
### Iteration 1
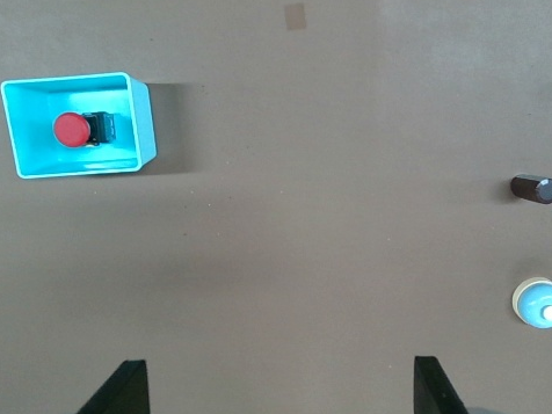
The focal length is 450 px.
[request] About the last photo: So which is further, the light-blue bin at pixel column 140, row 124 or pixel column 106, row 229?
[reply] pixel column 106, row 229

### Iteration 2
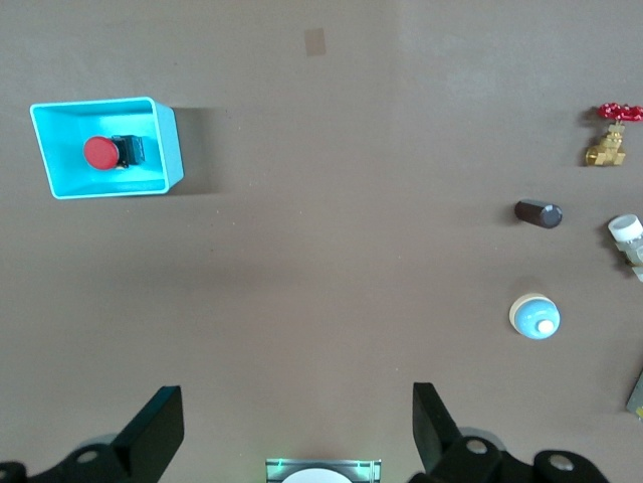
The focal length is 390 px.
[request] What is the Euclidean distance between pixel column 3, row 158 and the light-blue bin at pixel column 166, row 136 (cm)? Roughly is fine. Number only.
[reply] 25
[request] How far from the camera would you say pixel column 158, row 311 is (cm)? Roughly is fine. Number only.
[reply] 59
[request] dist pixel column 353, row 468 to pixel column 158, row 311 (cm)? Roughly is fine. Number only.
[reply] 42
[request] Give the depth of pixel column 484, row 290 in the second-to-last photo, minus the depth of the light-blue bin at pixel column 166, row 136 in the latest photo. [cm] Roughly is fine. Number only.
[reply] 11

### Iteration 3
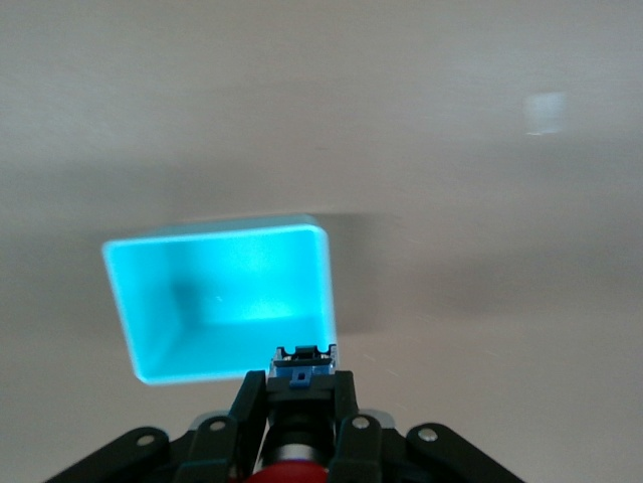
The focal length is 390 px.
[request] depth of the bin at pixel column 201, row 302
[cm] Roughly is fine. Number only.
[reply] 34
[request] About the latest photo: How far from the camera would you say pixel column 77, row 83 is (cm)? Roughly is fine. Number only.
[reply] 29
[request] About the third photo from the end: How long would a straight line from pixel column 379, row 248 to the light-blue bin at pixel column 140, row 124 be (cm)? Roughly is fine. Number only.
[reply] 33

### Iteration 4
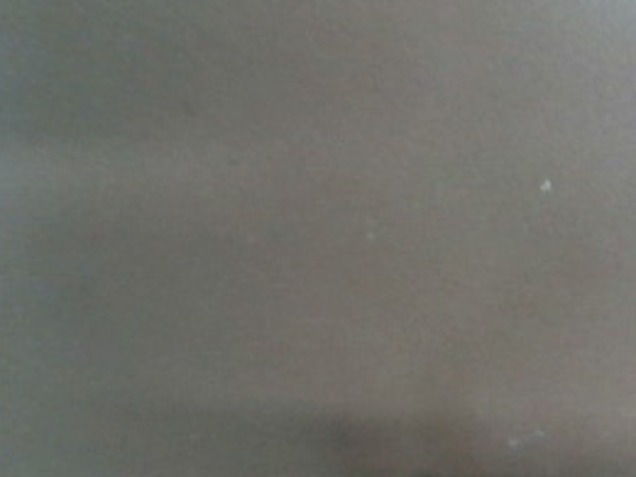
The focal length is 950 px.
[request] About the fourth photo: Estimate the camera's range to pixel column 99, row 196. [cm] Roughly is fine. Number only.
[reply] 19
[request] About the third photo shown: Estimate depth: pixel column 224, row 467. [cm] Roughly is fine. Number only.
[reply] 9
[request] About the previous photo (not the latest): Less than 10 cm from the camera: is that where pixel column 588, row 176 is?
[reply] No
